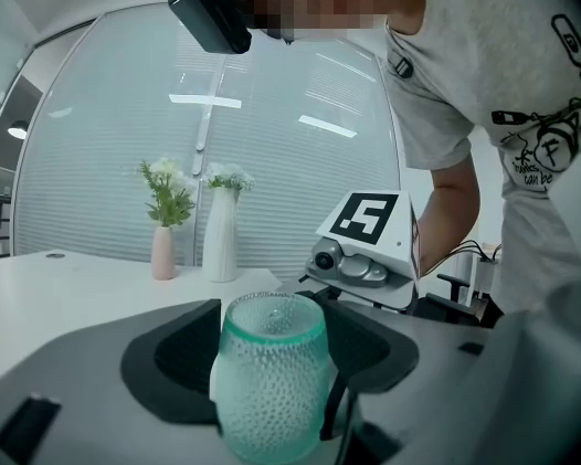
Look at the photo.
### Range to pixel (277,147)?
approximately 0.609 m

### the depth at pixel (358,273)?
approximately 0.138 m

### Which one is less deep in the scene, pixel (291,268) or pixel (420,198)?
pixel (291,268)

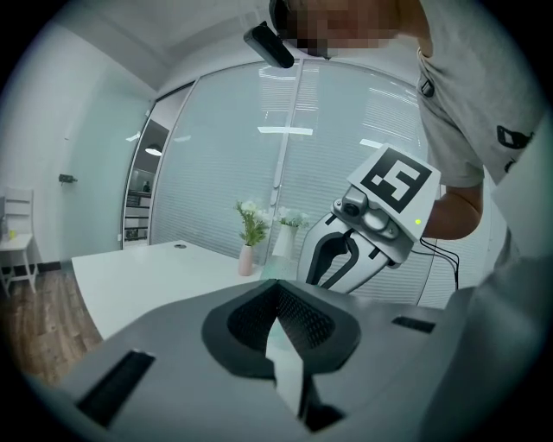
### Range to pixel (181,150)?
approximately 0.821 m

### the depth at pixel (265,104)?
approximately 0.694 m

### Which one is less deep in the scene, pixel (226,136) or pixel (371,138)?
pixel (371,138)

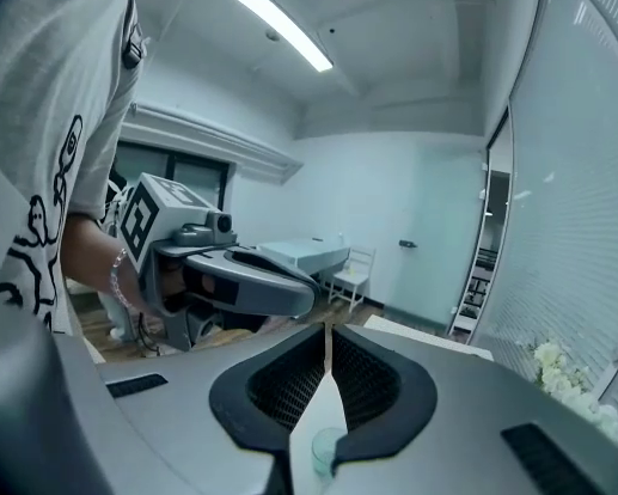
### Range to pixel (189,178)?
approximately 2.222 m

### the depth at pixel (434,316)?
approximately 1.803 m

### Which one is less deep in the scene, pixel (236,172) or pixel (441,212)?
pixel (441,212)

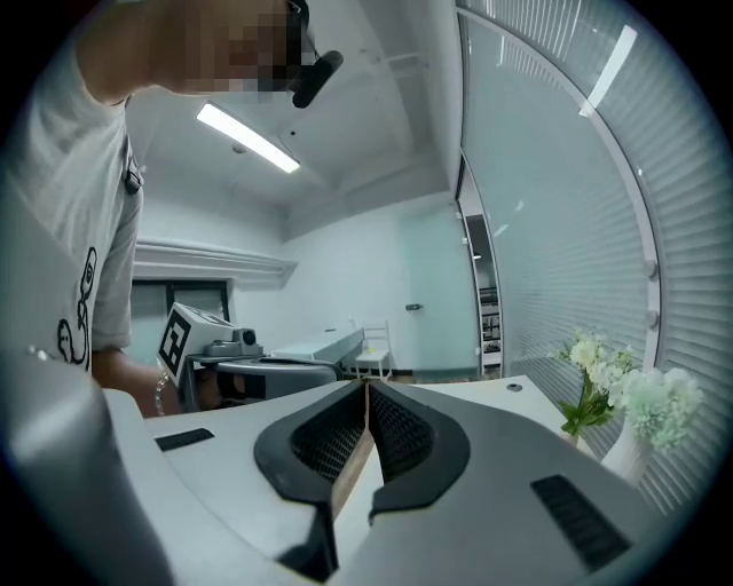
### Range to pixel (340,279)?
approximately 2.533 m

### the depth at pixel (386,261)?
approximately 2.274 m

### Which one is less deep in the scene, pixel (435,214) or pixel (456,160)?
pixel (456,160)

